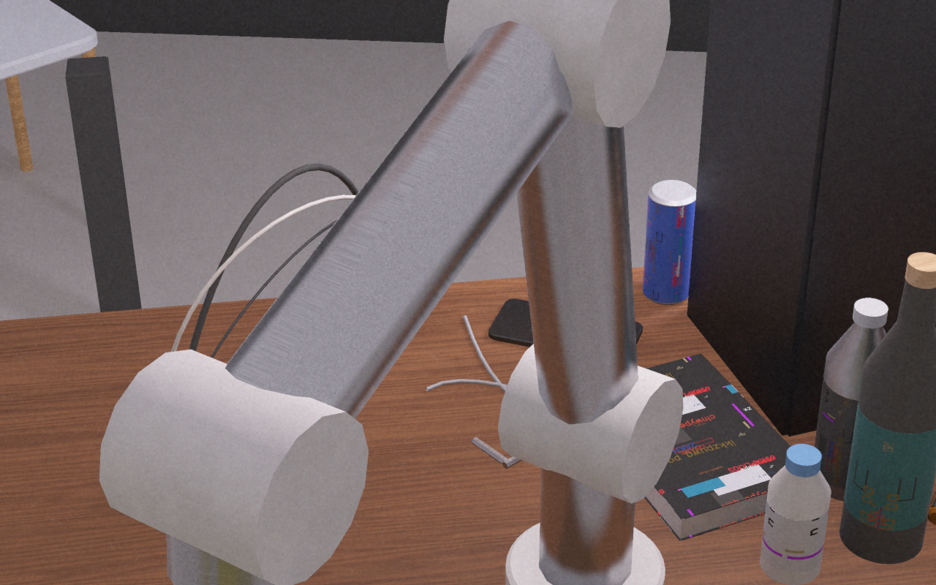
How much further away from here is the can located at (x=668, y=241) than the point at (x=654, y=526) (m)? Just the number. 0.26
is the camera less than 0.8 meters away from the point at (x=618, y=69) no
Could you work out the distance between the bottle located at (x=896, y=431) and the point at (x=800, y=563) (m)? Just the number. 0.15
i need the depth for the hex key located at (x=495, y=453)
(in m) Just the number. 1.70
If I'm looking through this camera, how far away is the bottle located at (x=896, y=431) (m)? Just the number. 1.50
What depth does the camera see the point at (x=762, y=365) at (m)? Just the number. 1.75
